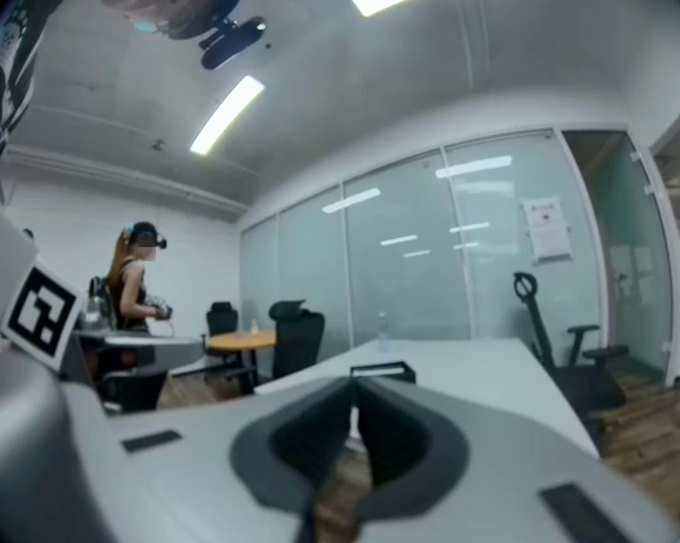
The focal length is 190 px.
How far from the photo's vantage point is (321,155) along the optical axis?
2.329 meters

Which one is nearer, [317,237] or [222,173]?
[317,237]

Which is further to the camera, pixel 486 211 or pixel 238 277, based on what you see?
pixel 238 277

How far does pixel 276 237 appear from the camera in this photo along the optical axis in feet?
8.719

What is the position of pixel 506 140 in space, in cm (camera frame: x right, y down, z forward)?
(137.5, -114.2, 112.5)

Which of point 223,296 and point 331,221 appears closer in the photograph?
point 331,221

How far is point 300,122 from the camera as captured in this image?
2.432 meters

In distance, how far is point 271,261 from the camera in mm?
2677

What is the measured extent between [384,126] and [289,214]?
1589mm

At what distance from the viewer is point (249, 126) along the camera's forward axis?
2.392m

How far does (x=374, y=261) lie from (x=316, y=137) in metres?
2.026

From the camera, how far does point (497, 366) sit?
57.8 cm

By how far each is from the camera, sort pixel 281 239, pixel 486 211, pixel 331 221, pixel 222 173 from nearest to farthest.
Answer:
pixel 486 211
pixel 331 221
pixel 281 239
pixel 222 173

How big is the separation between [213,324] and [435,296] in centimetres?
317.0

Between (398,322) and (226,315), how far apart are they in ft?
8.980

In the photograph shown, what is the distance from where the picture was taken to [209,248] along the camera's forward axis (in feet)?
9.883

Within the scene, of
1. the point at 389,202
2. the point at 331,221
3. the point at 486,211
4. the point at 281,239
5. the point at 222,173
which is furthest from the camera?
the point at 222,173

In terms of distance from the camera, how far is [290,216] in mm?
2523

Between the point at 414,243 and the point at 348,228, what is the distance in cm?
71.1

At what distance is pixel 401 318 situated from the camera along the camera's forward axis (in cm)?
156.5

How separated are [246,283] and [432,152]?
311.9 cm

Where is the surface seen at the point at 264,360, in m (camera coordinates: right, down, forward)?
(-1.161, 1.341, 2.661)

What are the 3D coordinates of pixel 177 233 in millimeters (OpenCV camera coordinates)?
(-2658, -650, 2650)
